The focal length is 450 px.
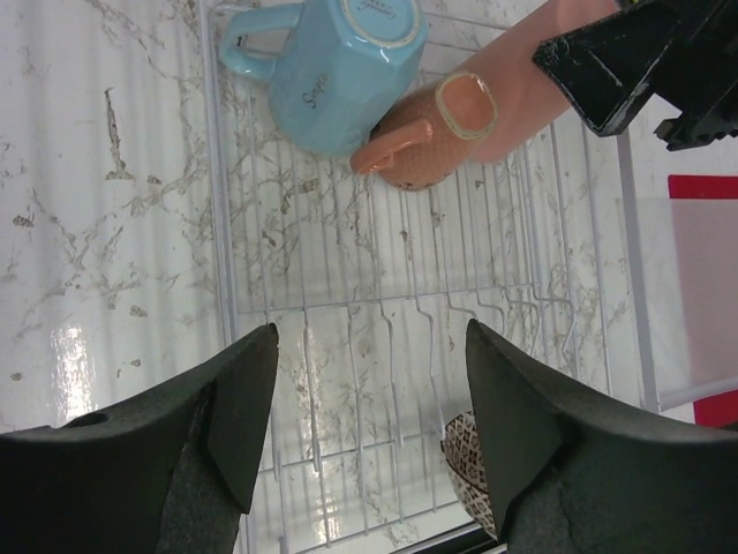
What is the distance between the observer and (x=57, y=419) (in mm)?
274

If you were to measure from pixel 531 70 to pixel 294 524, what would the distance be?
35.5 centimetres

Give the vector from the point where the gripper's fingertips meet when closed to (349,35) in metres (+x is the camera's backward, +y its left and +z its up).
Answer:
(-0.081, 0.012, 0.144)

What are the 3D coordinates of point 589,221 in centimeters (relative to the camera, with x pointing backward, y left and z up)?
(-48.2, -23.0, 6.2)

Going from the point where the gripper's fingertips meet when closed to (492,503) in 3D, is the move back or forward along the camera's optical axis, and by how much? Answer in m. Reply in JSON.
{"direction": "back", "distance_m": 0.034}

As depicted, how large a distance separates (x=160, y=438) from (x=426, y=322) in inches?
12.91

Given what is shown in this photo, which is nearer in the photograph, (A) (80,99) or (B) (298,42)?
(B) (298,42)

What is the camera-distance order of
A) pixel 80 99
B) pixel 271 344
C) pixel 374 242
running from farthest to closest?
pixel 374 242, pixel 80 99, pixel 271 344

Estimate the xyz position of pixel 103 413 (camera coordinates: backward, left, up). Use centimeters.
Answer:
(-7.9, 4.8, -2.4)

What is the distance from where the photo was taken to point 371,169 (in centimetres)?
31.7

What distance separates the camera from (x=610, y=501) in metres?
0.06

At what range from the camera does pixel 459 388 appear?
0.40 metres

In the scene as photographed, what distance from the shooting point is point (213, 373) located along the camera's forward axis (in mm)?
100

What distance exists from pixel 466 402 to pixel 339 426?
0.12 m

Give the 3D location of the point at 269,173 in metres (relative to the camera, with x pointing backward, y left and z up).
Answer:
(-0.340, 0.080, 0.079)

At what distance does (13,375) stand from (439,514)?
12.83 inches

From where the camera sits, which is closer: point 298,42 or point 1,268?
point 298,42

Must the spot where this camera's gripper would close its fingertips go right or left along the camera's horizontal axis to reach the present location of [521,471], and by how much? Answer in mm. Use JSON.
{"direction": "right", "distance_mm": 32}

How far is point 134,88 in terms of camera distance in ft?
1.00

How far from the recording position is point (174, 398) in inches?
3.37

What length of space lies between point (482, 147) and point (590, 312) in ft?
0.75

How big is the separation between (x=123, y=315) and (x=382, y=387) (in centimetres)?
19.6

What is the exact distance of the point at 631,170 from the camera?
0.52m

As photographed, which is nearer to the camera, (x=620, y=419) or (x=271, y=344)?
(x=620, y=419)

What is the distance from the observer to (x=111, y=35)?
30.2 centimetres

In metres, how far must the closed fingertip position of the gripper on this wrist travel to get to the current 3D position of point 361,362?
0.22

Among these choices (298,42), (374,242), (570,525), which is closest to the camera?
(570,525)
